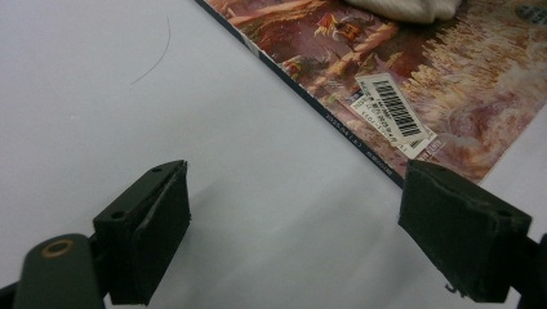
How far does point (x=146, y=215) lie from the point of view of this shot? 6.5 cm
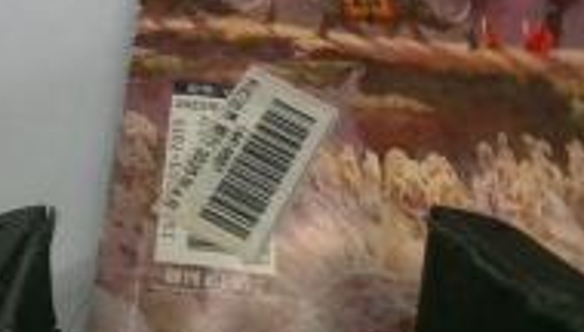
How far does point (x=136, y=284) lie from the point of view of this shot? 10.7 cm
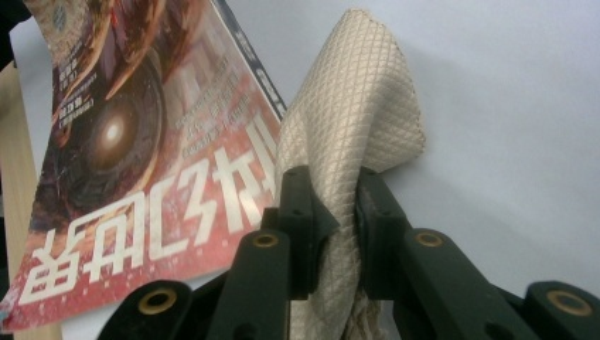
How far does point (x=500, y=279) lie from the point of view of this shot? 9.6 cm
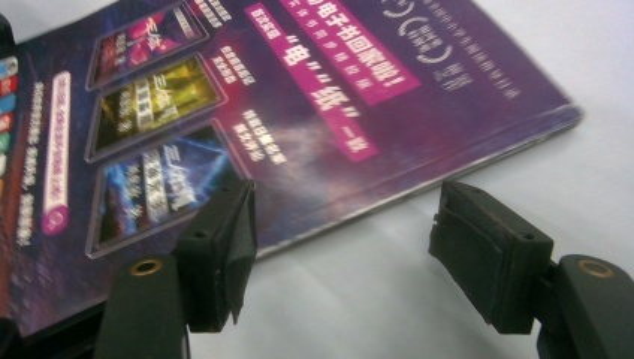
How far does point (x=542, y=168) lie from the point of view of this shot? 11.8 cm
